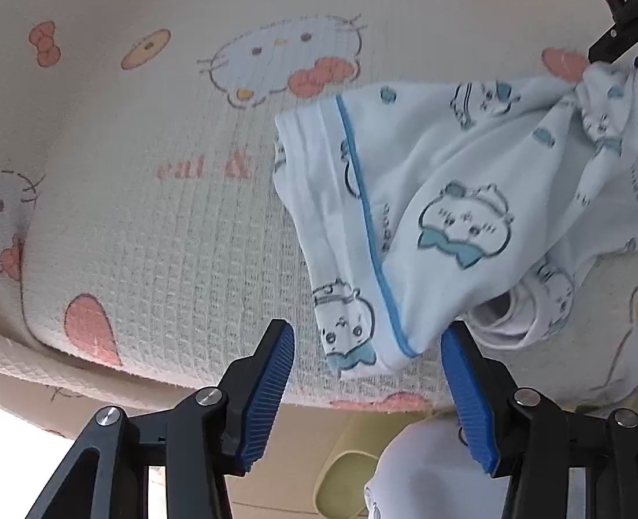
Which has the larger depth value, pixel (608, 262) or pixel (123, 345)? Answer in a sentence.
Pixel (123, 345) is farther.
In this picture, how far from the camera is pixel (374, 398)? Tell me briefly.
163 mm.
Does pixel (185, 195) lie beyond 410 mm of the camera? Yes or no?
No.
